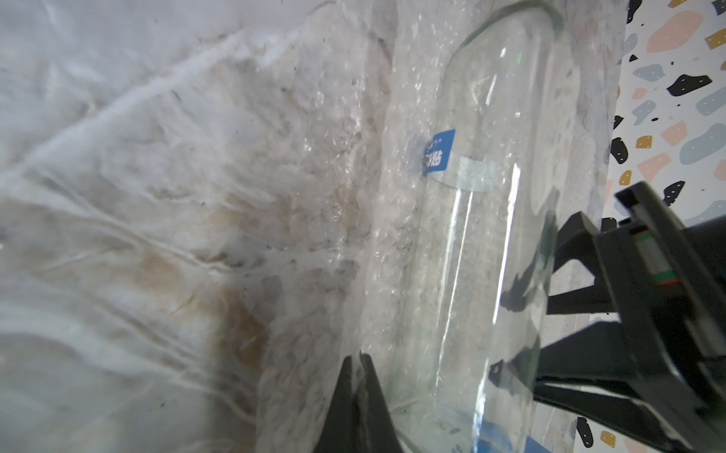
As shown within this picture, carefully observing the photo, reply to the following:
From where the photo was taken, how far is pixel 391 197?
0.134 metres

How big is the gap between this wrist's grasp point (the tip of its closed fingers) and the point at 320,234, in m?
0.052

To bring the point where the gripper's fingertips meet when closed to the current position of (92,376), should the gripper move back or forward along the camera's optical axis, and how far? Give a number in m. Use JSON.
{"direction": "back", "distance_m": 0.024}

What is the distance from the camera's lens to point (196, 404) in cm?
8.7

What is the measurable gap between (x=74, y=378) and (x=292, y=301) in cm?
6.2

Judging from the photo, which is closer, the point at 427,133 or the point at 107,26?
the point at 107,26

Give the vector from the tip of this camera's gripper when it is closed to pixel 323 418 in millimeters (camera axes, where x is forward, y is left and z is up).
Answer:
(24, 17, -34)

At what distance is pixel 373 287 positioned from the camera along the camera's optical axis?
132 mm

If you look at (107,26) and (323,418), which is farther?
(323,418)

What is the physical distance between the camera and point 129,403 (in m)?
0.076

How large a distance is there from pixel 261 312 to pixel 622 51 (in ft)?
2.331

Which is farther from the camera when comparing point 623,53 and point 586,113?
point 623,53

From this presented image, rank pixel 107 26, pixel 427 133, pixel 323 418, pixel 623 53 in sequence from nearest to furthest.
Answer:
pixel 107 26 → pixel 323 418 → pixel 427 133 → pixel 623 53

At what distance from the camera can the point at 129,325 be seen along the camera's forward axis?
0.246 ft

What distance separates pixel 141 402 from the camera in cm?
7.8

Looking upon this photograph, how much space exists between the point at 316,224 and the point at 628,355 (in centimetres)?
13.4

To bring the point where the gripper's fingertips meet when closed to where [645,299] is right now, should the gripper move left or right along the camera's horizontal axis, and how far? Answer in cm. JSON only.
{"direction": "right", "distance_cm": 12.2}

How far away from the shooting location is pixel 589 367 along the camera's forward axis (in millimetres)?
110

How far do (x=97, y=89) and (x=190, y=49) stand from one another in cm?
2.7

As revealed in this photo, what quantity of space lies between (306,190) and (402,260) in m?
0.068

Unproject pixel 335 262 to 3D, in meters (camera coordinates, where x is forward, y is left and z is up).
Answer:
(0.117, 0.010, -0.016)

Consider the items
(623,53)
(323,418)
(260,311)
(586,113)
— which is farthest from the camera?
(623,53)

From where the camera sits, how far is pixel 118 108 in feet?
0.229

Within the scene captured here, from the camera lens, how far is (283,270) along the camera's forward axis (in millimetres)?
102

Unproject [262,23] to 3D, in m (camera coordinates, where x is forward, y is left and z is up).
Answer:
(0.090, 0.034, 0.067)

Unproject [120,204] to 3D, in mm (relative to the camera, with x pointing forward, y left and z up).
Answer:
(71, 67, 5)

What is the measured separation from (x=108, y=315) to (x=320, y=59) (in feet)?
0.356
